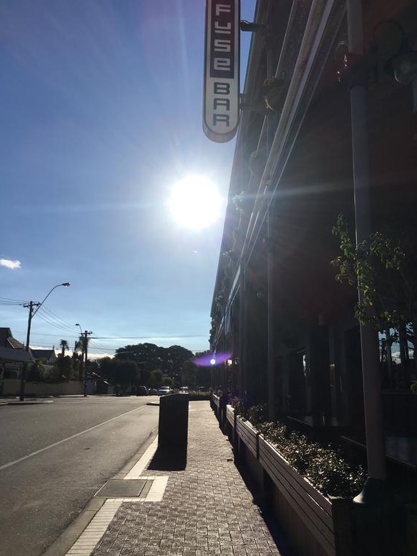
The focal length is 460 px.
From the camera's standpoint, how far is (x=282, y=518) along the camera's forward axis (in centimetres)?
527

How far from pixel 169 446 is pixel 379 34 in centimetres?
981

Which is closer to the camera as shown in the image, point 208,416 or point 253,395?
point 253,395

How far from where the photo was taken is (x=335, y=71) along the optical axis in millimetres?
4370

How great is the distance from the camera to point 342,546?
270cm

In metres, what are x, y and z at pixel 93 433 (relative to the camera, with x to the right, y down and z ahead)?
(-3.69, 5.00, 14.76)

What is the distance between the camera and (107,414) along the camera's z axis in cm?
2321

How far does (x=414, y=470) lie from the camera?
3839mm

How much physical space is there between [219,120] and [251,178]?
10.9 ft

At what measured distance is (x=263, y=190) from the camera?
822cm

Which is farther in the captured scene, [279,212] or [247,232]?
[247,232]

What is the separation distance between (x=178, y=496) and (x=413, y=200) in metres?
5.11

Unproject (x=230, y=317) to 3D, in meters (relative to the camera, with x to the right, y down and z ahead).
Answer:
(0.92, 1.68, 19.45)

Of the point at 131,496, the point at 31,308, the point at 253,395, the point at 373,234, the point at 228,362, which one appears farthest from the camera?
the point at 31,308

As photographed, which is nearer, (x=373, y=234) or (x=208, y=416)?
(x=373, y=234)

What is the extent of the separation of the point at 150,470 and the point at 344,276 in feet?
22.4

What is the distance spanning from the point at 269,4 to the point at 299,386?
10785 millimetres

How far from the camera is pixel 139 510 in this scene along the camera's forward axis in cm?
579

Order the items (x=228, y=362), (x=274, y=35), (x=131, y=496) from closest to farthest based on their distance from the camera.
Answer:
(x=131, y=496) → (x=274, y=35) → (x=228, y=362)

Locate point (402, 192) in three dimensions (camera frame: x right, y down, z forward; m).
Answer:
(2.32, -1.02, 5.49)

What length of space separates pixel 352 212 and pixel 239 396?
20.7 ft

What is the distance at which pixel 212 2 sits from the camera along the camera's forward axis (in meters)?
7.78

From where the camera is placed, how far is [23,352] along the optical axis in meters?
38.8
